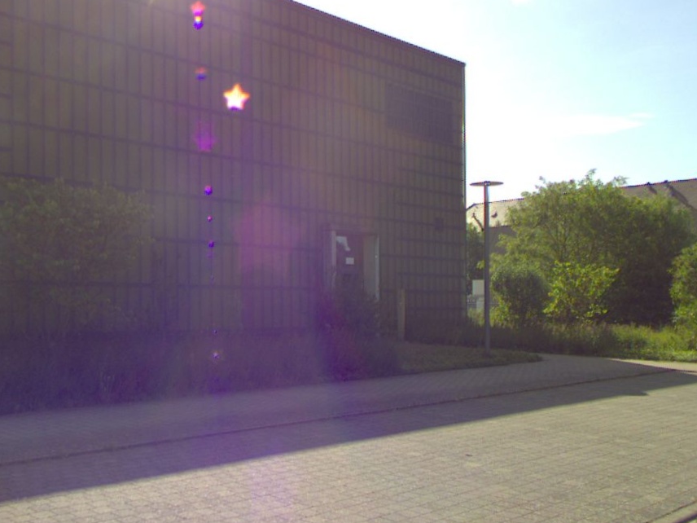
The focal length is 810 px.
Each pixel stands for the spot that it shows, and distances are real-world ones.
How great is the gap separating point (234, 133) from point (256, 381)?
35.7 feet

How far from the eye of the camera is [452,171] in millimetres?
31418

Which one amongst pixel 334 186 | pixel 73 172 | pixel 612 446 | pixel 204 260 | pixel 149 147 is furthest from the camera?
pixel 334 186

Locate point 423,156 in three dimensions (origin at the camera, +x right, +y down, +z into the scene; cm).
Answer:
(253, -360, 2990)

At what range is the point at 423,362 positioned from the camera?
58.3ft

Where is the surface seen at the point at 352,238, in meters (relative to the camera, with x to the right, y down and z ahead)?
(0.05, -0.74, 27.78)

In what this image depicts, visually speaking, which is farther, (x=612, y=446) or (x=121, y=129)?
(x=121, y=129)

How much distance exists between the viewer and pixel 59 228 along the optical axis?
13.1m

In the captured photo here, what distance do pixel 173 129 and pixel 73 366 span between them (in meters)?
10.7

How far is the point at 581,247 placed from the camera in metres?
37.8

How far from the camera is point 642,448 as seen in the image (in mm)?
8917

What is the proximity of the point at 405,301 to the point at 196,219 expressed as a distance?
9687mm

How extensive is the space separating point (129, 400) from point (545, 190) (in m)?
30.5

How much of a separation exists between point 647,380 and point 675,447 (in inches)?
299

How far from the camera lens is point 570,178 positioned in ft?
130

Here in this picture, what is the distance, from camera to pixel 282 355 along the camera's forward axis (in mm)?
14381

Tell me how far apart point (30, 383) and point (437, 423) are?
17.4ft

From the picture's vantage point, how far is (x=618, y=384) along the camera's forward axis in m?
15.3

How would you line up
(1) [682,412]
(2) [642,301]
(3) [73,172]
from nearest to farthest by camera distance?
(1) [682,412] → (3) [73,172] → (2) [642,301]

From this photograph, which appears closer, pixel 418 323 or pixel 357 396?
pixel 357 396

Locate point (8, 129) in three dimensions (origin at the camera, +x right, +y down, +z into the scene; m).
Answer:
(-7.68, -2.92, 17.48)

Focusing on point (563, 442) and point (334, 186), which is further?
point (334, 186)

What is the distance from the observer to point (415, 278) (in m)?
29.3
